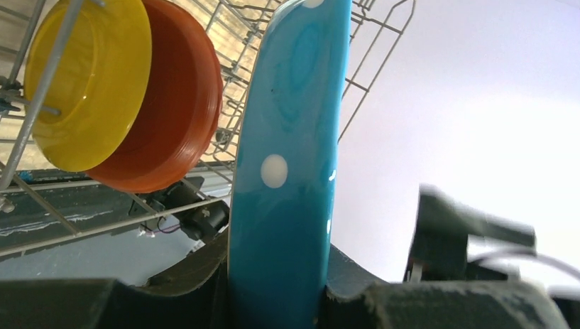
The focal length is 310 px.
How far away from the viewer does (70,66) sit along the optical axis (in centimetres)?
21.3

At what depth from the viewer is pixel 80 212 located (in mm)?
459

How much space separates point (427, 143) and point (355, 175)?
198mm

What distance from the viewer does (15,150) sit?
168mm

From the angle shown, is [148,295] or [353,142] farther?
[353,142]

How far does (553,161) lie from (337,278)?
2.803ft

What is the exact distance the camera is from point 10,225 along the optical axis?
1.222 ft

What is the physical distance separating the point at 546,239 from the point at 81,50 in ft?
3.008

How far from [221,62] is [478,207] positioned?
67.3cm

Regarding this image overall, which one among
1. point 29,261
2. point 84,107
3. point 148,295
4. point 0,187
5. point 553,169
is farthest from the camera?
point 553,169

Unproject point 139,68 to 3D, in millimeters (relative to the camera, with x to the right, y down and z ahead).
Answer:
(-100, -64, 203)

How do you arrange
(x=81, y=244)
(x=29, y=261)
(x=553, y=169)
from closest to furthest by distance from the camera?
(x=29, y=261) → (x=81, y=244) → (x=553, y=169)

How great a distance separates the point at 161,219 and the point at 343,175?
46.4 centimetres

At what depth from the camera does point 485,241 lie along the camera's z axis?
0.264 meters

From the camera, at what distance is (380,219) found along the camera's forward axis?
2.630 ft

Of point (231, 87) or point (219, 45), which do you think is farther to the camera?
point (231, 87)

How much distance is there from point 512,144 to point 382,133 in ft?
0.980

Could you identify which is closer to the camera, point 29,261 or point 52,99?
point 52,99

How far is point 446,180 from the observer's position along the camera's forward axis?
755mm

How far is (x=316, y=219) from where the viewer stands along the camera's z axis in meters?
0.073

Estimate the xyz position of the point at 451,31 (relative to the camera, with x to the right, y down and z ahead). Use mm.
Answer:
(400, -328, 749)

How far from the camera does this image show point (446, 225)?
0.261m

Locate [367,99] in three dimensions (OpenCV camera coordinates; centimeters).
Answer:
(20.4, -17.3, 80.8)
